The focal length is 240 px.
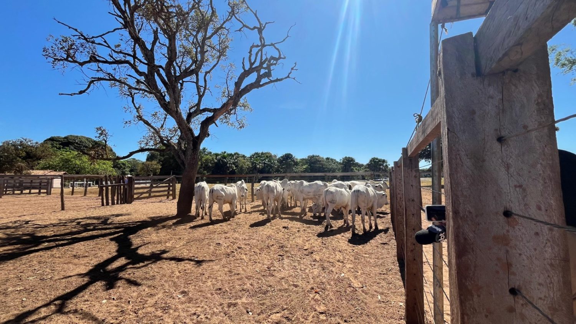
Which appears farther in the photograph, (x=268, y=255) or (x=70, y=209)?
(x=70, y=209)

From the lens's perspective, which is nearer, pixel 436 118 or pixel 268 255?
pixel 436 118

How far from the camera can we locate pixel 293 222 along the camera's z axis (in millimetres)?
10094

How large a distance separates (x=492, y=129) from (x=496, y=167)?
16 cm

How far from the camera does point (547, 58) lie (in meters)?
0.97

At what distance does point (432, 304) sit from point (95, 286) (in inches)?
228

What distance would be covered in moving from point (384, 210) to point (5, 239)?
14.9 metres

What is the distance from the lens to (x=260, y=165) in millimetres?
48500

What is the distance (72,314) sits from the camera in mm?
3451

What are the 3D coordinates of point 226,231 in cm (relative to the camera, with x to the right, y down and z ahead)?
(-210, 236, 805)

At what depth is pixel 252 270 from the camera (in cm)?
498

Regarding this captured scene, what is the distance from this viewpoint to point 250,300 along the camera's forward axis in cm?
389

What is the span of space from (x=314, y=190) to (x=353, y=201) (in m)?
3.77

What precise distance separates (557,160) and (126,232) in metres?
9.80

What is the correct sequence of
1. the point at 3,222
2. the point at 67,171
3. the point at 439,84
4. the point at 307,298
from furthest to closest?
1. the point at 67,171
2. the point at 3,222
3. the point at 307,298
4. the point at 439,84

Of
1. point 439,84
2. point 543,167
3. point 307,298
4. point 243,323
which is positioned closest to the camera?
point 543,167

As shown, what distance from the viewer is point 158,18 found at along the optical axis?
9.38m

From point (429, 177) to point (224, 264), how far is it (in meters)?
36.8

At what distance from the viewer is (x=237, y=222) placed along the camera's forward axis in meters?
9.52

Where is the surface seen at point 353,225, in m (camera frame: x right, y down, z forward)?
(2.18, 2.12, 7.86)

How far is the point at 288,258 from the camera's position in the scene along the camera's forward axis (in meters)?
5.66

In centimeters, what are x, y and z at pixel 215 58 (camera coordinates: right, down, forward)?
(-407, -581, 1327)

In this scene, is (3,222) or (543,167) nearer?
(543,167)
